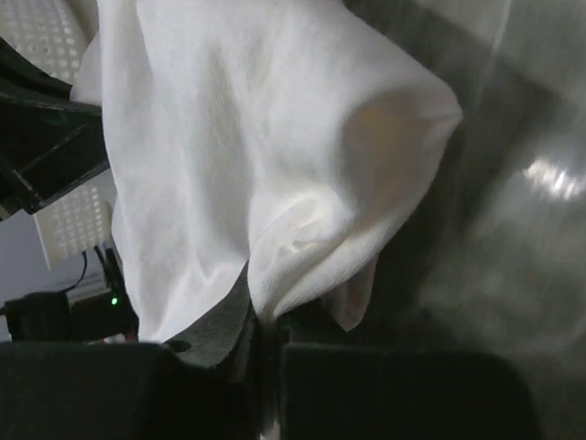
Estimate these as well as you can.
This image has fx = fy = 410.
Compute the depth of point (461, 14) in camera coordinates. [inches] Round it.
3in

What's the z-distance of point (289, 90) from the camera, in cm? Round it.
10cm

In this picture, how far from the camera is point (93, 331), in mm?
541mm

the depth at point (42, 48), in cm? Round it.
40cm

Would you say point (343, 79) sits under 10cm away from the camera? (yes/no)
yes

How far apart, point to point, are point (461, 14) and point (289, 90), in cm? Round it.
4cm

